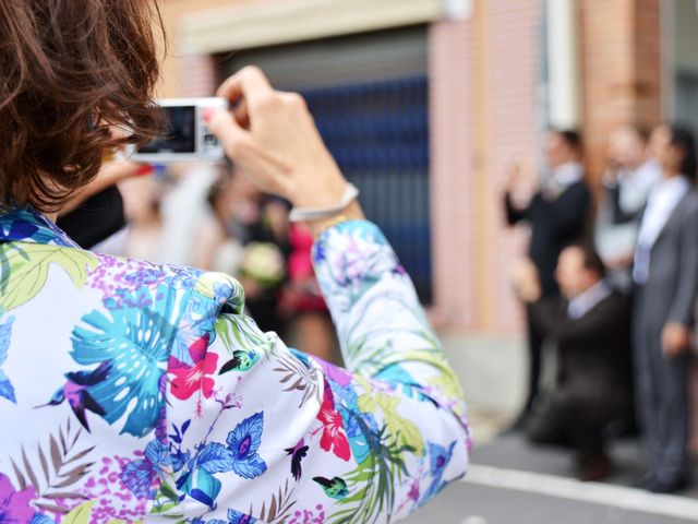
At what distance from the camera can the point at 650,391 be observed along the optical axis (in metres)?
5.70

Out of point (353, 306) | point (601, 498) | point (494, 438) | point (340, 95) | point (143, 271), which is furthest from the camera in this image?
point (340, 95)

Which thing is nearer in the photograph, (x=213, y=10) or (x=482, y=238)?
(x=482, y=238)

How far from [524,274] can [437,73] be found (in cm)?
194

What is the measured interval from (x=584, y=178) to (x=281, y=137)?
6.05m

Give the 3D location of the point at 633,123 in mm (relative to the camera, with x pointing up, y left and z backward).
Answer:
(953, -1963, -7152)

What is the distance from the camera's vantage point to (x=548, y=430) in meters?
5.93

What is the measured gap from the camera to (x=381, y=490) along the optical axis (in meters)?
1.07

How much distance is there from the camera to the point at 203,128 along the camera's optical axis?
1.46 meters

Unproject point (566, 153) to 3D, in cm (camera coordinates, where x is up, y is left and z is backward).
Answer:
(74, -149, -709)

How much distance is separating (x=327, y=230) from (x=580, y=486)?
4.80 meters

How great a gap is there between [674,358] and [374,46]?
423 cm

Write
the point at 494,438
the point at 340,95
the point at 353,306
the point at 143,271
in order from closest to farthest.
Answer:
1. the point at 143,271
2. the point at 353,306
3. the point at 494,438
4. the point at 340,95

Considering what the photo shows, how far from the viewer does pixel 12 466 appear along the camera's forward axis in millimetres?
853

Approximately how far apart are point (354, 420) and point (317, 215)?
1.13 ft

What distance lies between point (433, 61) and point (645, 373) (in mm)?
3370

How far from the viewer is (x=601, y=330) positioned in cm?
586

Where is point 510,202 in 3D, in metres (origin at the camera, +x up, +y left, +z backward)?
(0.42, -1.14, -7.30)

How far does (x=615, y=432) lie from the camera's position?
594 cm

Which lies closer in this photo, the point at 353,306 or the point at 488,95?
the point at 353,306

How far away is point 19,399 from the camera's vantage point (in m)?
0.85

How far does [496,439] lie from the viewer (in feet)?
22.8

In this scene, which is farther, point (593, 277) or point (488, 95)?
point (488, 95)
